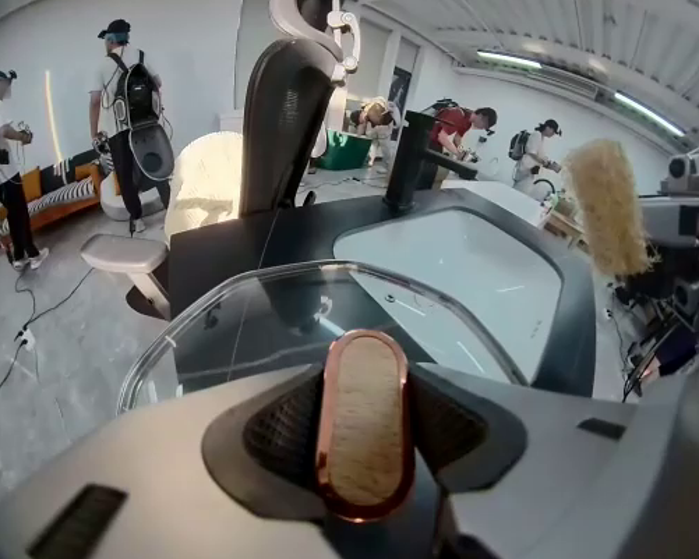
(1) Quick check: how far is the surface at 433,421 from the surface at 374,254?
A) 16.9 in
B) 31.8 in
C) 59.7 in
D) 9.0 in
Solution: D) 9.0 in
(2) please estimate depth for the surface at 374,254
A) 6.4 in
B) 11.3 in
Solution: B) 11.3 in
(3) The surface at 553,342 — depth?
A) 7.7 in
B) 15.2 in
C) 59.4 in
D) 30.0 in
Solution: A) 7.7 in
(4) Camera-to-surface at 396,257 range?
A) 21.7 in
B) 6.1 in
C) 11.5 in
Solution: C) 11.5 in
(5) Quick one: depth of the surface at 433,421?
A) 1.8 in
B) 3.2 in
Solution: B) 3.2 in
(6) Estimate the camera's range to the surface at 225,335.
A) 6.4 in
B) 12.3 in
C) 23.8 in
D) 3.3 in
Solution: A) 6.4 in
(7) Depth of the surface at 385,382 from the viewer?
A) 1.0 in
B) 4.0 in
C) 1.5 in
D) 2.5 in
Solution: B) 4.0 in
